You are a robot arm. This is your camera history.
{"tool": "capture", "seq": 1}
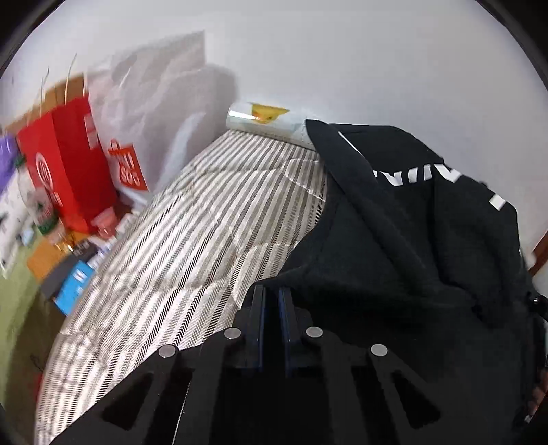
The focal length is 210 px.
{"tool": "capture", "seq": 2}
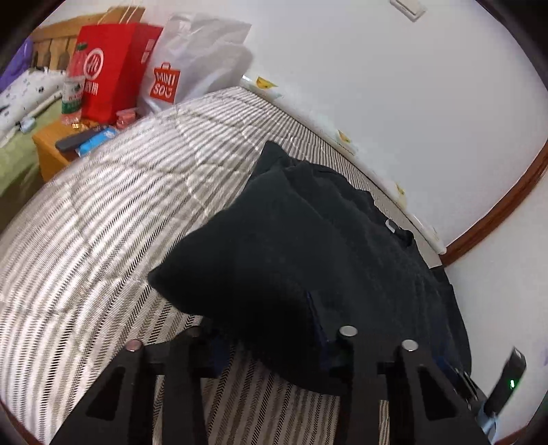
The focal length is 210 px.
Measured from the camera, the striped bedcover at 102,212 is 0.11 meters away.
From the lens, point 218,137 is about 0.23 meters away.
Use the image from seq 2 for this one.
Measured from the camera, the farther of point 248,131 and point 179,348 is point 248,131.
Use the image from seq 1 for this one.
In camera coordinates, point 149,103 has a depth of 0.22 meters.
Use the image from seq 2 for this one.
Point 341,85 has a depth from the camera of 0.42 meters.
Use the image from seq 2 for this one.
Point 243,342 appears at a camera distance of 0.12 meters.
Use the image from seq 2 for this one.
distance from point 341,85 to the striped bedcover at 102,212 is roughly 0.56 meters
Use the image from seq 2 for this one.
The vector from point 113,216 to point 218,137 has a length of 0.17 meters.
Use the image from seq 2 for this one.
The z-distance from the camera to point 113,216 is 0.11 meters.
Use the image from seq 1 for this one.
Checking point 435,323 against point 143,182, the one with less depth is point 435,323.
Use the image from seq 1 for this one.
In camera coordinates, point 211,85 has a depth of 0.26 meters.
